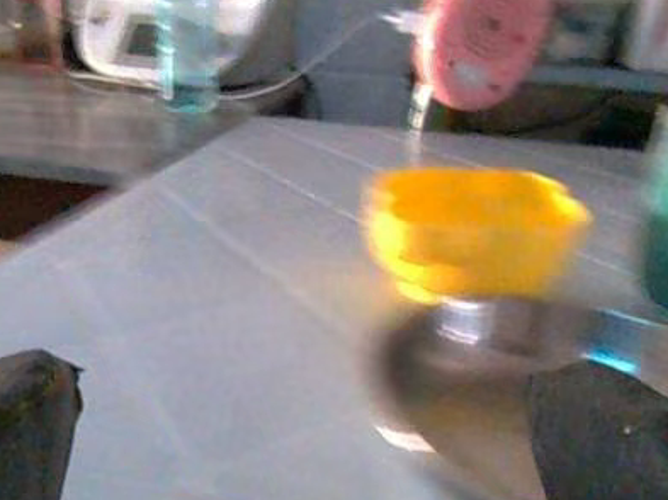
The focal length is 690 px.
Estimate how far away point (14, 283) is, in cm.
35.6
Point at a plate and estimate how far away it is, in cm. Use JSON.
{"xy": [458, 364], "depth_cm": 28.5}
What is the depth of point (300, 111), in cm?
113.0
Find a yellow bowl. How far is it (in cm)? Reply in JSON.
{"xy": [451, 230], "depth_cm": 31.1}
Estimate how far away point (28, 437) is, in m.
0.080
